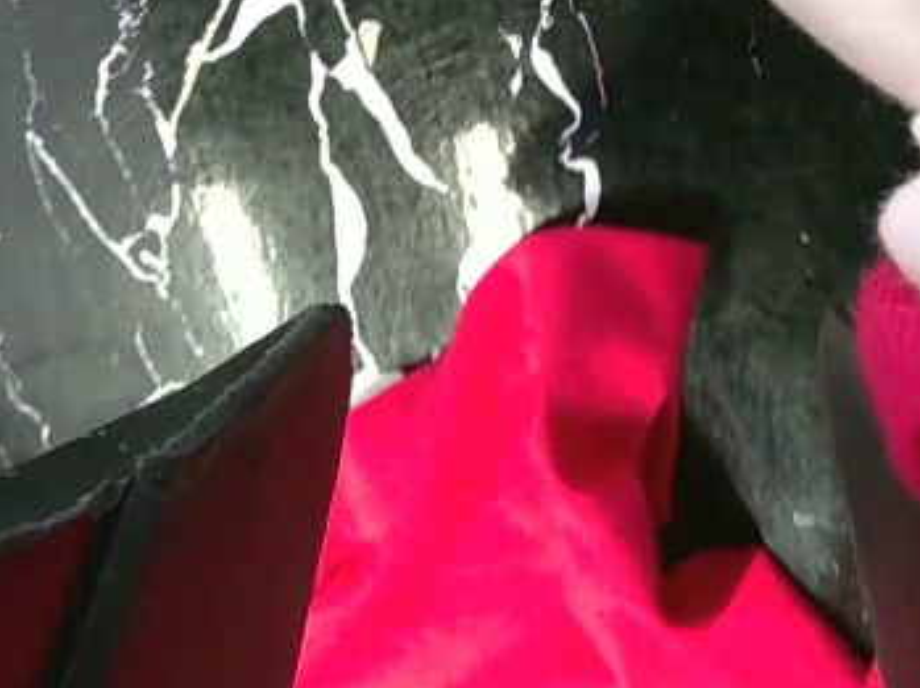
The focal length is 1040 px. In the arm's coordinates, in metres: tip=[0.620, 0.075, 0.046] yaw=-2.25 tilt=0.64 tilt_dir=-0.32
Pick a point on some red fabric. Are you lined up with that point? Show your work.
Red fabric: pixel (504, 657)
Going straight down, the gripper lands at: (614, 282)
Gap right in the image ~ -0.023 m
Gap up in the image ~ -0.079 m
Image right, in the arm's axes = (cos(yaw), sin(yaw)) = (cos(-2.25), sin(-2.25)) = (-0.628, -0.778)
Image up, in the arm's axes = (-sin(yaw), cos(yaw)) = (0.778, -0.628)
Move = gap right * image right + gap up * image up = -0.023 * (-0.628, -0.778) + (-0.079) * (0.778, -0.628) = (-0.047, 0.068) m
New position = tip + move = (0.620, 0.075) + (-0.047, 0.068) = (0.573, 0.143) m
Distance to move = sqrt((-0.047)**2 + 0.068**2) = 0.083 m
Lined up (within 0.02 m)? 0.083 >= 0.02, so no
